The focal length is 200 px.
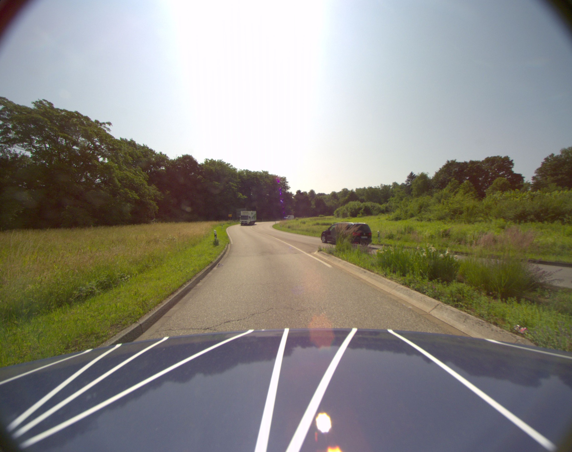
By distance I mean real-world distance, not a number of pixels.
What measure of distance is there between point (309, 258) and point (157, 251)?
646 centimetres

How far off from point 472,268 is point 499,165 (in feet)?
309

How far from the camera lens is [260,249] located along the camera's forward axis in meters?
12.6

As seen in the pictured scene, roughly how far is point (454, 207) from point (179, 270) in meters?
28.6

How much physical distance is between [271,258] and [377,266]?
15.9 ft

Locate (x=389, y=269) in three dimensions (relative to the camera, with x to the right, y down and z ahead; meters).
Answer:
(2.78, 1.12, 5.48)

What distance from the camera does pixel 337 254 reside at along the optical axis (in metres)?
8.84

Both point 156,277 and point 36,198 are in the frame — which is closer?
point 156,277

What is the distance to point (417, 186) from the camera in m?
79.7

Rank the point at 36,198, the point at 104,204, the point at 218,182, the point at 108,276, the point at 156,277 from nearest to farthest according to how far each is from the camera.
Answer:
the point at 108,276 < the point at 156,277 < the point at 36,198 < the point at 104,204 < the point at 218,182

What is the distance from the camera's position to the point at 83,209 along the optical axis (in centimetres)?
2969

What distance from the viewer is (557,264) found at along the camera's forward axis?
756cm

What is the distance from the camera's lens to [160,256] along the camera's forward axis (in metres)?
7.94

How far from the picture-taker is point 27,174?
25529 millimetres

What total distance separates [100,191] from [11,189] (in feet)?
27.2

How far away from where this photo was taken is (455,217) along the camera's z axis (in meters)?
22.9

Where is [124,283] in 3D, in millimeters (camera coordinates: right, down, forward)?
(-4419, 1483, 5443)

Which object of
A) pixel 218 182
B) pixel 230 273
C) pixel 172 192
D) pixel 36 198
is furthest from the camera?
pixel 218 182

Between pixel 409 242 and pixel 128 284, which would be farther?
pixel 409 242

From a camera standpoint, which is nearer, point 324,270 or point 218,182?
point 324,270

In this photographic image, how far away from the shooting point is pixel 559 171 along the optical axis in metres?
58.1

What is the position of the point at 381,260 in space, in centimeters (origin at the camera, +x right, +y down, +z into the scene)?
(270, 94, 574)

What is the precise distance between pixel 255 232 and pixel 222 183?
47872 mm
